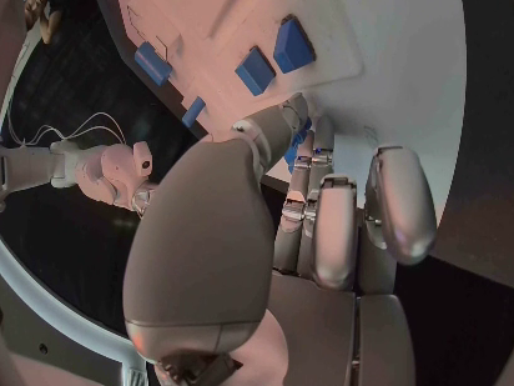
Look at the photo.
Query: Tell me how wide the blue block located at (255, 71) is.
Result: About 2.0 cm
Query: I'd like the distance from the camera to the blue block located at (255, 71).
Result: About 10.6 cm
